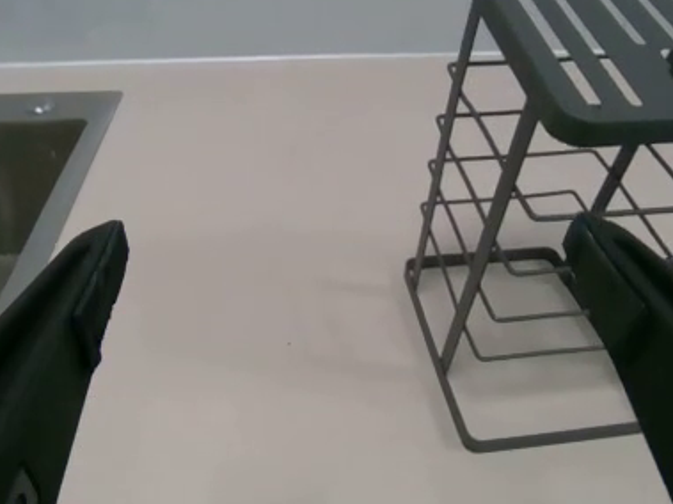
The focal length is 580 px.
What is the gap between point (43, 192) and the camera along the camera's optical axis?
1.862ft

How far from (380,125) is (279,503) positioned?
349 millimetres

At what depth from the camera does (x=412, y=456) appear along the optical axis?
0.30 m

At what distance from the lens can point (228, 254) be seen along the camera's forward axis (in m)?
0.39

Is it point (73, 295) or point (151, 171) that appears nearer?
point (73, 295)

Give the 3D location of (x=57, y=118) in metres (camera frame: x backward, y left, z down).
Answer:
(-0.532, 0.264, -0.126)

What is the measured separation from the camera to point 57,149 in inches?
21.28

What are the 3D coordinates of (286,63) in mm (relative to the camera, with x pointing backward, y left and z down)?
(-618, 55, -200)

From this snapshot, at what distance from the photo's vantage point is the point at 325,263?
0.40 m

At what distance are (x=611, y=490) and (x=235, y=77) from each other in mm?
483

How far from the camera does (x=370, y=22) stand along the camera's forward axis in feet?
2.05

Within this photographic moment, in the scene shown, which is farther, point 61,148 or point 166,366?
point 61,148

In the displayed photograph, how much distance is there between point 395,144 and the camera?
505 millimetres

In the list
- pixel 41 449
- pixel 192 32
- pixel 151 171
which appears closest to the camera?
pixel 41 449

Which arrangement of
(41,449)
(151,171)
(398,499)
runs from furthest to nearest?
(151,171)
(398,499)
(41,449)

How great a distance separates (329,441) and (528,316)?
13.7 centimetres

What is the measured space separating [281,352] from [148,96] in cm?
33.1

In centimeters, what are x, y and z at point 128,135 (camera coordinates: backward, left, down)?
(-49.0, 18.0, -9.9)

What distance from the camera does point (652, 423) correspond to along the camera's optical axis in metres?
0.10

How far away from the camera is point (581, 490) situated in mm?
291

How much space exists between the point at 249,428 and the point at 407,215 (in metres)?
0.21

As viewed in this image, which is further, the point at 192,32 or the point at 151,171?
the point at 192,32

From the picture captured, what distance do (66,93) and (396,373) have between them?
447 millimetres
